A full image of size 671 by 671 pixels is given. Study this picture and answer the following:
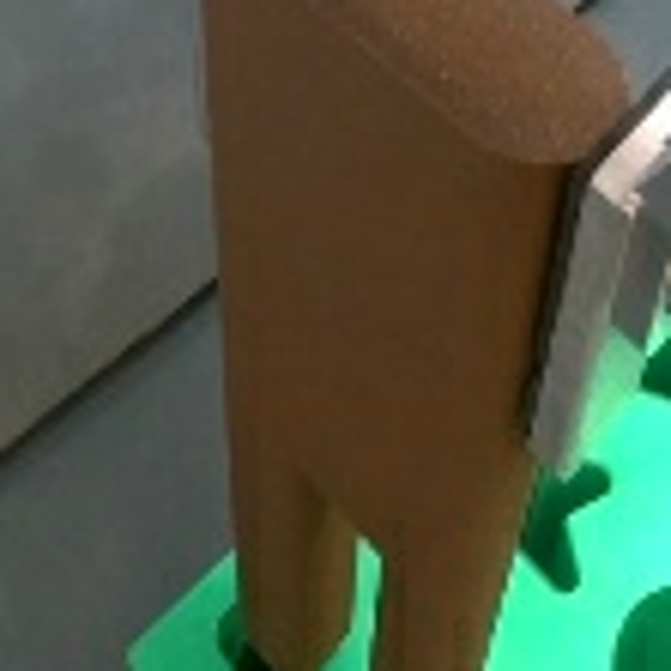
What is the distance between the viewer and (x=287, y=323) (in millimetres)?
162

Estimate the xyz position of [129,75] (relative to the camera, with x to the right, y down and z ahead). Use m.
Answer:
(-0.074, -0.070, 0.348)

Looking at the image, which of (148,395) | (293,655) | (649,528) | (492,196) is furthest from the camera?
(148,395)

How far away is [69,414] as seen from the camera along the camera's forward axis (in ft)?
1.15

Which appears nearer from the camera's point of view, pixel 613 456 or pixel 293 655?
pixel 293 655

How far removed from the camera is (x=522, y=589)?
0.26 metres

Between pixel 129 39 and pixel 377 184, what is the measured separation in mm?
239

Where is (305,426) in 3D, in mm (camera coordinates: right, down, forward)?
(-5, 13, 173)

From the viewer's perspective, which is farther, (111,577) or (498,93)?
(111,577)

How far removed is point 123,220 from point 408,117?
25.2 centimetres

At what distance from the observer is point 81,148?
0.34 meters

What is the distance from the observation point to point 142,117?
13.91 inches

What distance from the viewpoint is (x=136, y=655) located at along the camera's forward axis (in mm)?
248

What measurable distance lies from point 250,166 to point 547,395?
54 mm

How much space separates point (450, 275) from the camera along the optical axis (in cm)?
12.5

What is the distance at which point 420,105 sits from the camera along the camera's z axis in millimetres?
117

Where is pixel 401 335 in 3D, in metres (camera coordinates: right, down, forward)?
(0.010, 0.000, 0.139)

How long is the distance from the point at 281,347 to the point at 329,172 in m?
0.04

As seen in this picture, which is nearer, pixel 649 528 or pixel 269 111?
pixel 269 111

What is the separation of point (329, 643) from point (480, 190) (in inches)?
5.42

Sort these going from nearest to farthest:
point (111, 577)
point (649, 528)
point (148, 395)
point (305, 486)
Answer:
point (305, 486), point (649, 528), point (111, 577), point (148, 395)

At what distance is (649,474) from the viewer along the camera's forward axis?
28.6 cm

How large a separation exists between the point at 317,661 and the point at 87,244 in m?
0.17
